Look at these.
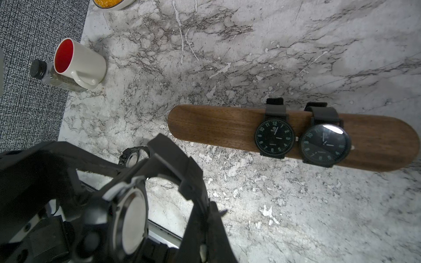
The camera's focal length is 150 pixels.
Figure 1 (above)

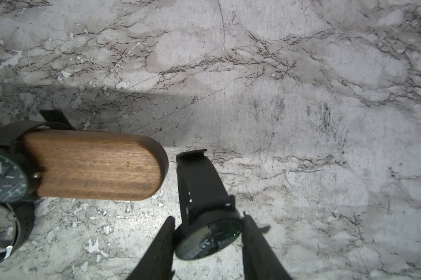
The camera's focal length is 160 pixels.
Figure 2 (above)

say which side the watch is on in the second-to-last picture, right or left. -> right
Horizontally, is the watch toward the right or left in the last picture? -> left
